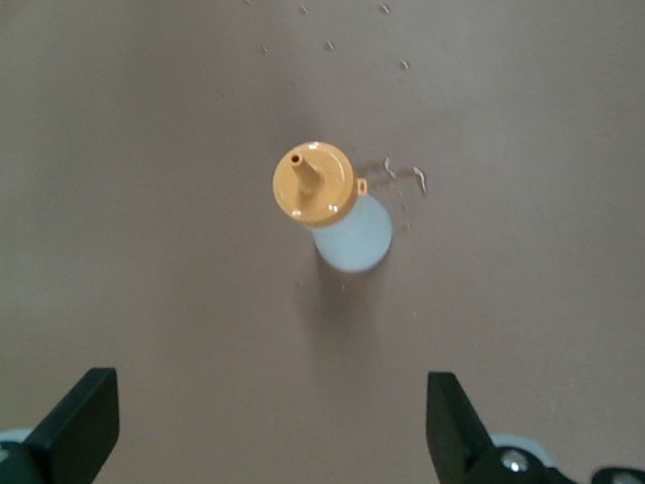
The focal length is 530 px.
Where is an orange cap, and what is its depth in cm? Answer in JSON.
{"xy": [315, 184], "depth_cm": 33.1}
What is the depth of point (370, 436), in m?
0.429
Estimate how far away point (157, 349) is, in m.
0.494
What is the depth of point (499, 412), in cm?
41.2
